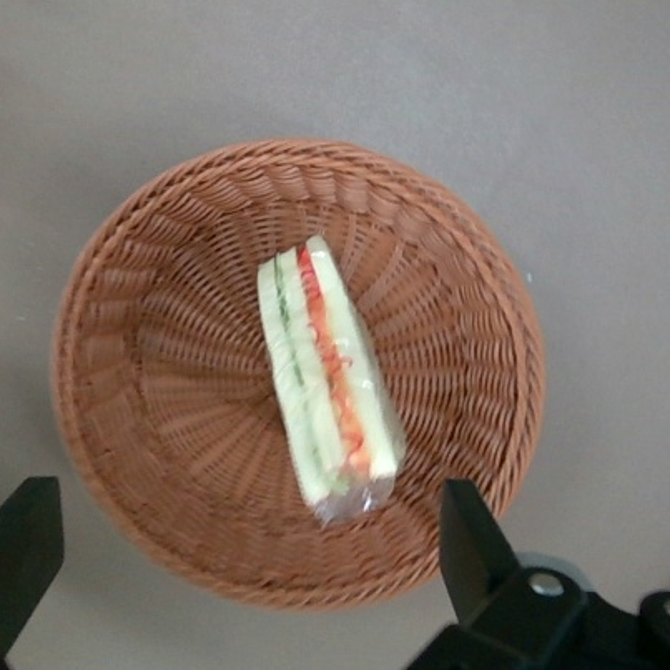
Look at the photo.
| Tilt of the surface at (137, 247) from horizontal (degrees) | 59 |
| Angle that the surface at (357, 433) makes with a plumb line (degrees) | 52 |
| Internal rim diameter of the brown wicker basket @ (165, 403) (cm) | 27.3 |
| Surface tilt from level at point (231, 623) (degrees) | 0 |
